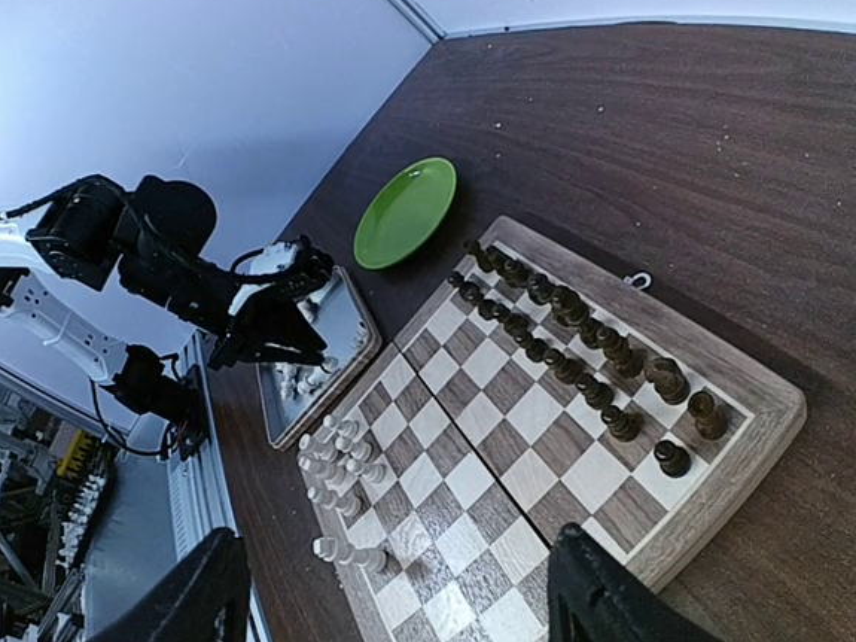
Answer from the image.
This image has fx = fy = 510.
Q1. please estimate depth for the white pawn at (x=371, y=472)
Measure in cm. Round it. Number only.
A1. 36

Q2. How far does the hand need to go straight ahead to be even with the board at (x=556, y=466) in cm? Round it. Number only.
A2. 14

Q3. Compared with the jaws, is the board at (x=556, y=466) on the left or the right?
A3. right

Q4. Is the white pawn at (x=371, y=472) on the left or right of the gripper as seen in the photo?
A4. left

